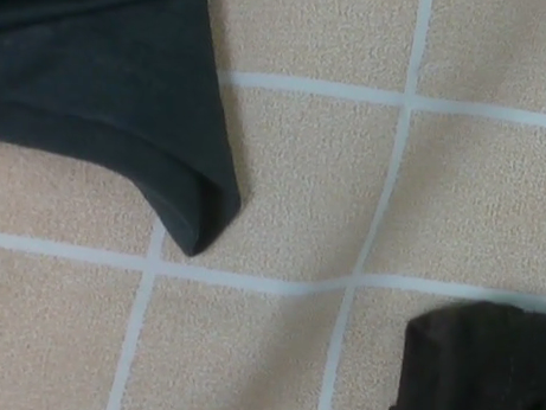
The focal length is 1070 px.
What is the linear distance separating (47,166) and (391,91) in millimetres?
69

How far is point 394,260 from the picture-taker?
22.2 cm

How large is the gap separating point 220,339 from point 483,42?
8.2cm

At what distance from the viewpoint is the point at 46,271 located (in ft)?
0.709

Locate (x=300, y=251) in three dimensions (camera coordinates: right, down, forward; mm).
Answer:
(6, 10, 219)

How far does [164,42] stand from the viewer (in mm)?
207

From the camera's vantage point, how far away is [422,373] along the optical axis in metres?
0.221

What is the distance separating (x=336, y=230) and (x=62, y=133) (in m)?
0.056

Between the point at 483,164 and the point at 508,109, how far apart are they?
13 mm

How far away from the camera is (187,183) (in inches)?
8.31

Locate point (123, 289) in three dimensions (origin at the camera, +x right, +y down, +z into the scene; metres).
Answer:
(-0.029, 0.017, 0.216)

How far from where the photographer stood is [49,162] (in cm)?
21.6

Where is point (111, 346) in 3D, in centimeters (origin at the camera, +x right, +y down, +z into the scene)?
(-3.1, 2.8, 21.6)

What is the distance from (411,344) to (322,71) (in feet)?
0.195

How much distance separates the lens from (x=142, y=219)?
21.6cm

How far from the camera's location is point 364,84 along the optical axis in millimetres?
218

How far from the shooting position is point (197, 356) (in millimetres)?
218

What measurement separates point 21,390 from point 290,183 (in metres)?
0.066
